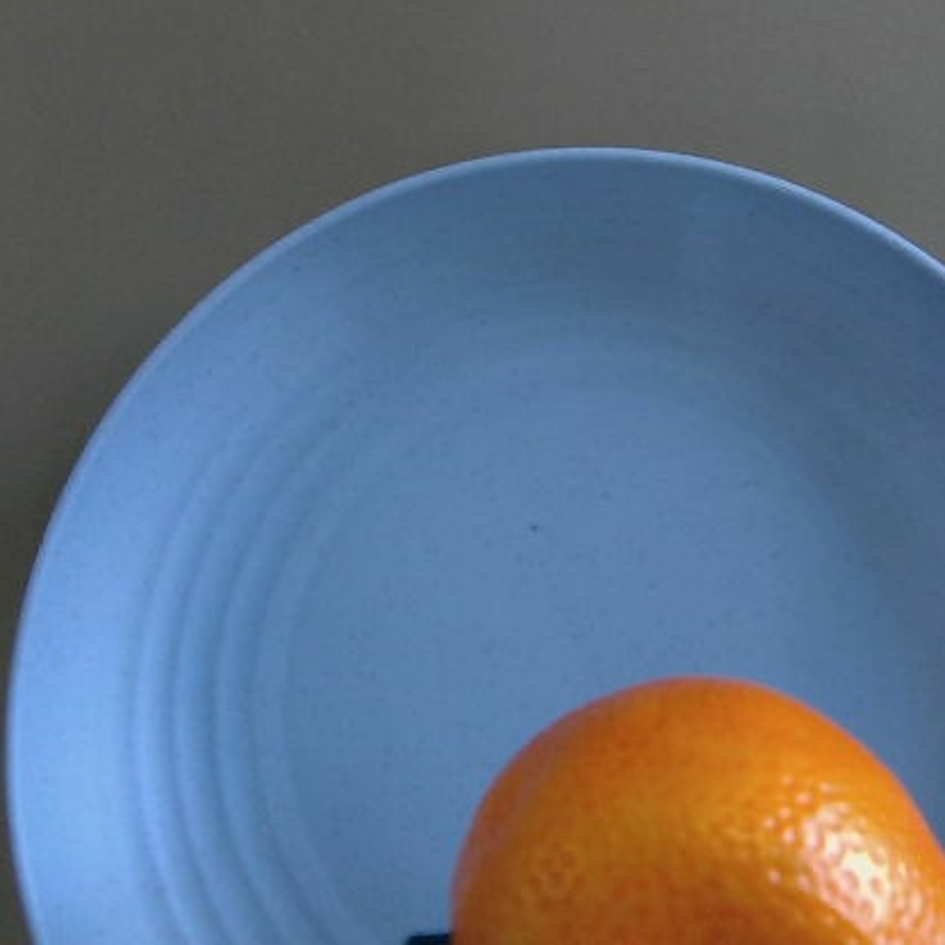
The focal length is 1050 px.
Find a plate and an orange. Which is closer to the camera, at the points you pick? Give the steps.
Plate: at (549, 431), depth ≈ 23.2 cm
Orange: at (686, 809), depth ≈ 11.8 cm
Comparison: 11.8 < 23.2
Answer: orange
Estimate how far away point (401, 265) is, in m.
0.22
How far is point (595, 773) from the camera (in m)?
0.12
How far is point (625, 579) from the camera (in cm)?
22.7
